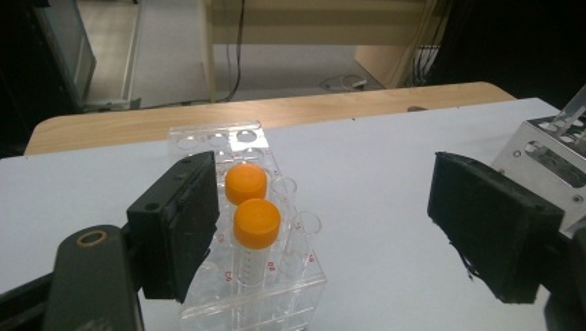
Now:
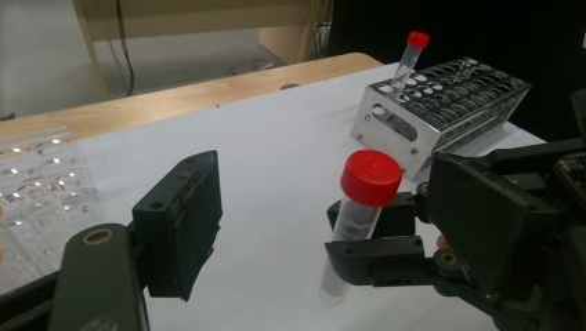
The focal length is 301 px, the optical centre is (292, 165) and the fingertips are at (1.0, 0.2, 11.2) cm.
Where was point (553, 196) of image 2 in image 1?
out of view
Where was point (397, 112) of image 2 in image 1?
[561, 153]
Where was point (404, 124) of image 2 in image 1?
[565, 168]
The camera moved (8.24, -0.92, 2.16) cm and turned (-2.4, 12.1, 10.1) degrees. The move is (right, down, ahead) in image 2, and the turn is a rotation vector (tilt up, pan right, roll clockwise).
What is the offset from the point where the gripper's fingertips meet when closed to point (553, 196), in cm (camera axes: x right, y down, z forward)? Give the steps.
Same point in image 1: out of view, so can't triangulate
Depth ≈ 12.1 cm
Right of the camera = (x - centre x) * depth / focal length = (553 - 292) * 12.1 / 301 = 10.5 cm
Down from the camera = (y - centre y) * depth / focal length = (196 - 165) * 12.1 / 301 = 1.2 cm
Offset = (right, down, depth) - fingertips = (10.5, 1.2, 12.1) - (1.0, 0.2, 11.2) = (9.5, 1.0, 0.9) cm
If I closed now, would that point be between the fingertips? no
